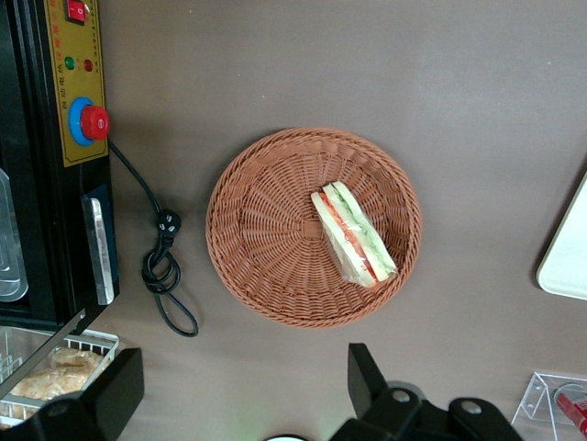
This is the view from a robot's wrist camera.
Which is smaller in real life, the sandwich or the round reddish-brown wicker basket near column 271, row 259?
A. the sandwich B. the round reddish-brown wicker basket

A

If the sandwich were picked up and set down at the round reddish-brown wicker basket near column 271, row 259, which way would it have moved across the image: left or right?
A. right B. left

B

